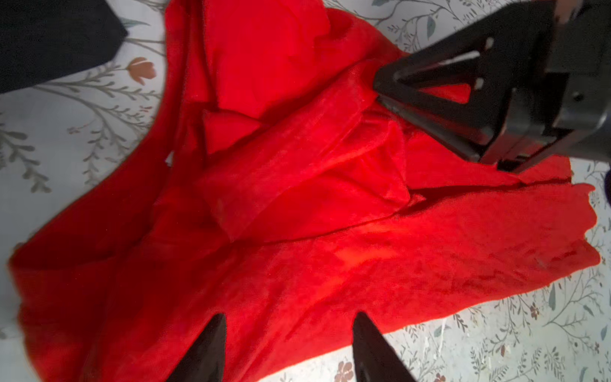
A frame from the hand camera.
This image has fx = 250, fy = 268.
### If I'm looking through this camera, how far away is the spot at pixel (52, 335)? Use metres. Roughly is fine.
0.10 metres.

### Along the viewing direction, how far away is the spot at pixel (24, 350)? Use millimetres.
109 millimetres.

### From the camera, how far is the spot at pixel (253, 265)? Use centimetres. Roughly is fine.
14 centimetres.

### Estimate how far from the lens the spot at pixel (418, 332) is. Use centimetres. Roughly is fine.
23 centimetres.

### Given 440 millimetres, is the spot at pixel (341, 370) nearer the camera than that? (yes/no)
Yes.

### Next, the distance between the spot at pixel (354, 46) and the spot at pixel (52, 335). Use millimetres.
238 millimetres.

